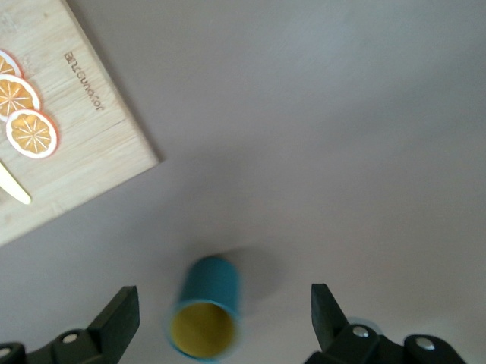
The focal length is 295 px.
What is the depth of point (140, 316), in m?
0.427
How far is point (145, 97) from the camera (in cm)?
34.9
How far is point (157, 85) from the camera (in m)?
0.345
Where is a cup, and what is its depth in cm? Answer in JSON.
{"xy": [206, 315], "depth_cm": 37.6}
